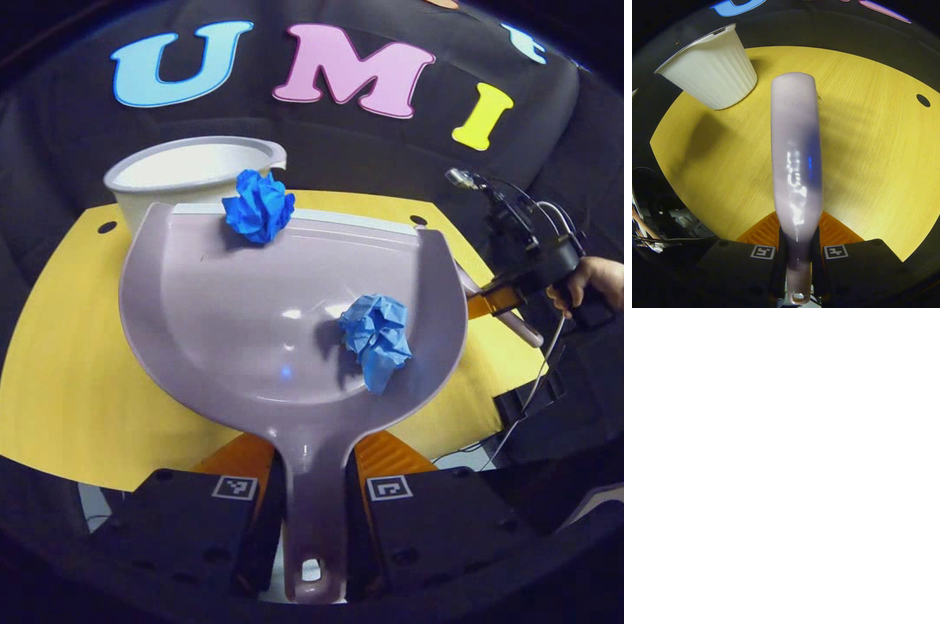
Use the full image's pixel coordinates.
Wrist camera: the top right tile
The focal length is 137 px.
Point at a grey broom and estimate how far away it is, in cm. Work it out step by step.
Location: (795, 154)
Edge pixels: (773, 189), (822, 187)
Size in pixels = sqrt((822 - 773)^2 + (189 - 187)^2) = 49 px
Physical size: about 3.5 cm
Depth = focal length * physical size / size in pixels = 137 * 3.5 / 49 = 9.8 cm
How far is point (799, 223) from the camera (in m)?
0.089
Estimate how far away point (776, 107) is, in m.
0.093
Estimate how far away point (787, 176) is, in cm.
9.1
